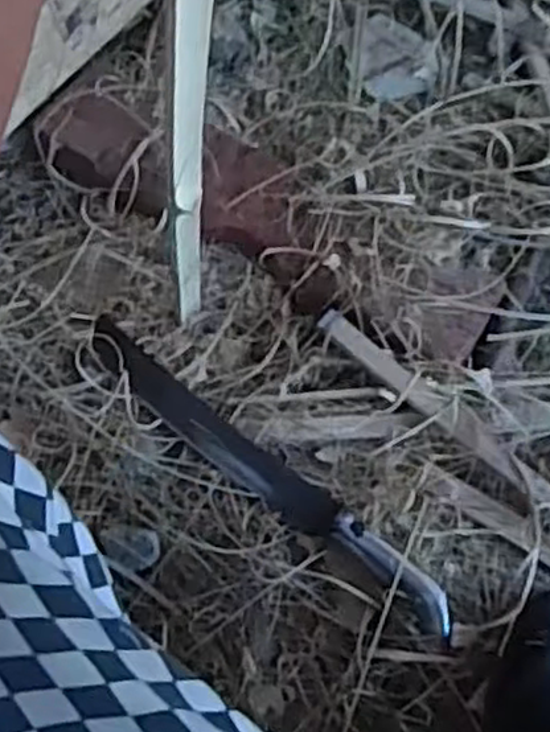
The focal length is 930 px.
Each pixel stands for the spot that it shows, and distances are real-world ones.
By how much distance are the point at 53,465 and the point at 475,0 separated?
2.162 feet

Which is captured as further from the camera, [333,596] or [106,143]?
[106,143]

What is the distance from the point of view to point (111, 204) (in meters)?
0.90

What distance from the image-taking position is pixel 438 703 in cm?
74.7

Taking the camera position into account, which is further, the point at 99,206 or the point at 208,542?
the point at 99,206

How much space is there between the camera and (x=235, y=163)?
0.92m

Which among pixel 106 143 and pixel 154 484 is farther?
pixel 106 143

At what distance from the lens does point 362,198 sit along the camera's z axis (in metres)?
0.89

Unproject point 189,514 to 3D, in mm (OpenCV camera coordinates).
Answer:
(-74, 127, 785)

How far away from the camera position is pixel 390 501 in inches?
31.55

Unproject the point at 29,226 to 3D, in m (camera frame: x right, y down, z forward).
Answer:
(-0.247, -0.140, 0.913)

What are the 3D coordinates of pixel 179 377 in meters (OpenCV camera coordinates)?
(-0.088, 0.010, 0.840)

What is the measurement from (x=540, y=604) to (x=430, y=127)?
465 mm

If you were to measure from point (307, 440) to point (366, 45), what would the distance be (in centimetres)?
46.4

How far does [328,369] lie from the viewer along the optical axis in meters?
0.85

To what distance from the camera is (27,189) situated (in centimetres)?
92.8

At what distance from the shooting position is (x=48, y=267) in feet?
2.92

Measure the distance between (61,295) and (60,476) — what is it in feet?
0.60

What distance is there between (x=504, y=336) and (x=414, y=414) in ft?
0.42

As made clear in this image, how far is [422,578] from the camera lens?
2.460ft

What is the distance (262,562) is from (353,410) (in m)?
0.15
